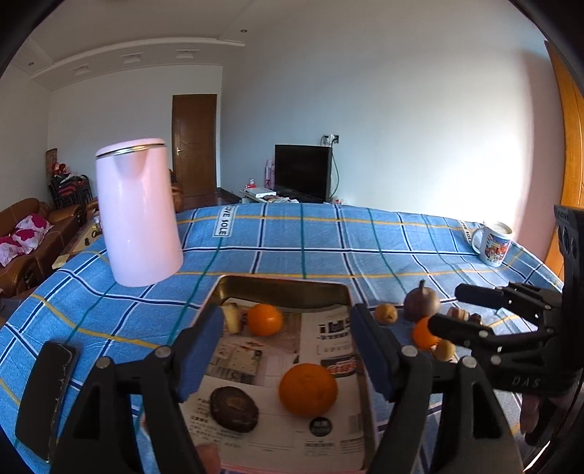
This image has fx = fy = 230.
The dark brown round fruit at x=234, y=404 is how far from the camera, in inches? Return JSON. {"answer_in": 5.2}
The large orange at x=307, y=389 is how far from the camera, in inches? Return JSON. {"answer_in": 5.5}
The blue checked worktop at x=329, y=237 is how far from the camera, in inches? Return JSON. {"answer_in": 17.0}
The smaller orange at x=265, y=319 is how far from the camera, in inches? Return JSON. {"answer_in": 8.5}
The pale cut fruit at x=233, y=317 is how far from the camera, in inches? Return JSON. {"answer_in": 9.0}
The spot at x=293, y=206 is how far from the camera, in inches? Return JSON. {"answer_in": 18.7}
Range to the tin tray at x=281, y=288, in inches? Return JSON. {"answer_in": 10.1}
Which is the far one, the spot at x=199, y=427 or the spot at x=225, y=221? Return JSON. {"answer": "spot at x=225, y=221"}
